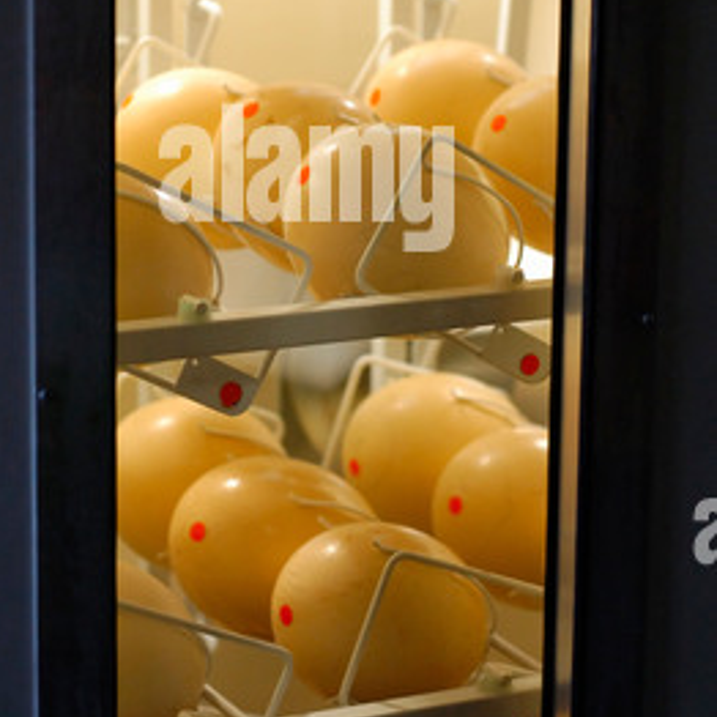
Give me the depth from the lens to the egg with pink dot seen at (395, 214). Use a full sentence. Relative to the camera, the egg with pink dot seen at (395, 214) sits at a depth of 1.60 m.
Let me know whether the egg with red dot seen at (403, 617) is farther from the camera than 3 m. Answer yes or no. no
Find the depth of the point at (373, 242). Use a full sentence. Looking through the camera, the point at (373, 242) is about 1.59 m away.
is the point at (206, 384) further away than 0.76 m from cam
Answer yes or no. yes
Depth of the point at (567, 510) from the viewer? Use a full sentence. Measured from the camera, the point at (567, 510) is 1.52 m away.
